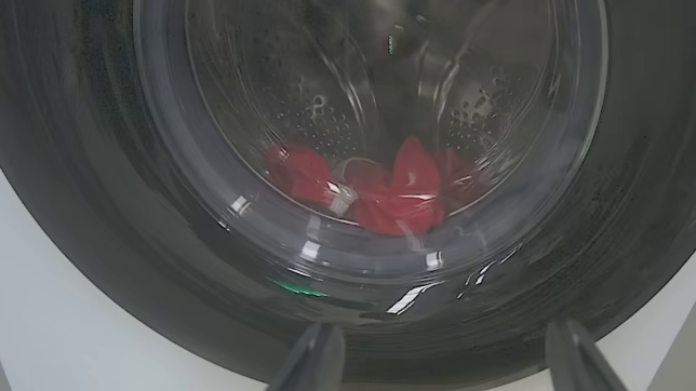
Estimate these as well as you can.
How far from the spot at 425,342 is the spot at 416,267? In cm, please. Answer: roughly 6.1 centimetres
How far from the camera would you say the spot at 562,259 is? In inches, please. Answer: roughly 13.9 inches
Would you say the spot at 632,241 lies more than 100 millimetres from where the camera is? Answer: yes
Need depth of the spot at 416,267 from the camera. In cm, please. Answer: roughly 41.8 centimetres
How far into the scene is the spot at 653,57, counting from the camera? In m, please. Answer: roughly 0.294 metres
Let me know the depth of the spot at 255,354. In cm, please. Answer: roughly 40.9 centimetres
